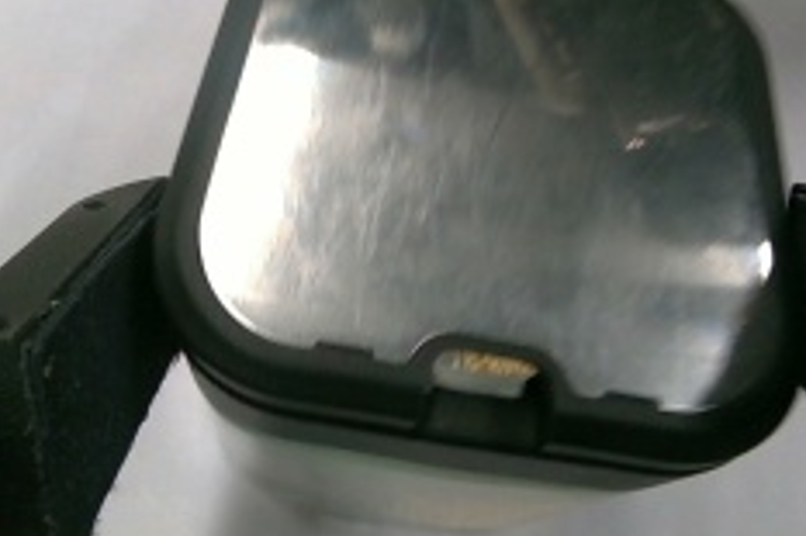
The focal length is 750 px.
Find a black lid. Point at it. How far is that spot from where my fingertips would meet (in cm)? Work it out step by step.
Where the fingertips would meet: at (468, 224), depth ≈ 11.2 cm
Black lid: at (475, 209), depth ≈ 8.0 cm
Forward = object depth - fingertip depth = 8.0 - 11.2 = -3.2 cm
Right of the fingertips ≈ -0.2 cm
Down from the fingertips ≈ -0.2 cm
Straight-line distance = sqrt(forward^2 + right^2 + down^2) = sqrt((-3.2)^2 + (-0.2)^2 + (-0.2)^2) = 3.2 cm
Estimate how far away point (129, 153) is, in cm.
18.3
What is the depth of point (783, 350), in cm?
7.8
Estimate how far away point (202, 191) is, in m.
0.079
